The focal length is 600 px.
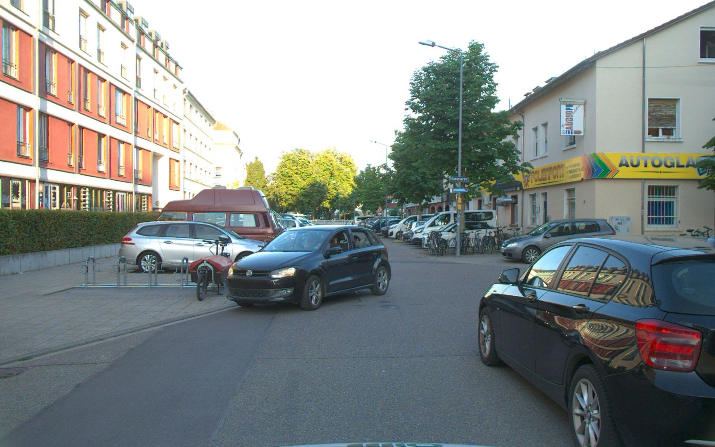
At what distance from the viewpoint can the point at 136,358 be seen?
7.05 metres

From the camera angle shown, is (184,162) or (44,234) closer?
(44,234)

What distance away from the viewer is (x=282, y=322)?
9.11 meters

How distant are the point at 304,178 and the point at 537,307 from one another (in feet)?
233

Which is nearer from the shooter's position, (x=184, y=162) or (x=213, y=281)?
(x=213, y=281)

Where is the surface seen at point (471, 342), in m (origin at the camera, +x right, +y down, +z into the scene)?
(1.35, 1.46, 7.54)

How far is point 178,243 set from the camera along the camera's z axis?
17.1m

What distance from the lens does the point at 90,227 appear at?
21241mm

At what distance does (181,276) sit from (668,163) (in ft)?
66.3

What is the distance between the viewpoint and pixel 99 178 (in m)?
39.2

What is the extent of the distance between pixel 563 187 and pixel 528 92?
658 cm

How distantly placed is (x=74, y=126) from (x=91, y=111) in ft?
9.20

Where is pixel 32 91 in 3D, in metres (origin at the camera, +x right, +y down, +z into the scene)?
(-16.83, -6.22, 30.59)

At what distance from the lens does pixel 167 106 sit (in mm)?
54777

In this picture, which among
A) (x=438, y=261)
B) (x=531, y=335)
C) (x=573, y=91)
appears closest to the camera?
(x=531, y=335)

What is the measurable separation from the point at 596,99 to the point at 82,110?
2923 centimetres

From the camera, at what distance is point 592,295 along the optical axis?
423 cm

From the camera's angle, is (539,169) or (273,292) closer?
(273,292)

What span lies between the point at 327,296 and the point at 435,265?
10543 millimetres

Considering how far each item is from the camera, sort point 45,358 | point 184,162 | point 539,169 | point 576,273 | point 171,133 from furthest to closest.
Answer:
point 184,162 > point 171,133 > point 539,169 > point 45,358 > point 576,273

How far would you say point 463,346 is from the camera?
24.1ft

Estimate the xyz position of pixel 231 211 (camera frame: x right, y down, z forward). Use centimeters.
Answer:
(-436, -27, 1983)

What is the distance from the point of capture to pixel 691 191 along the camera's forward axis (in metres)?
25.5
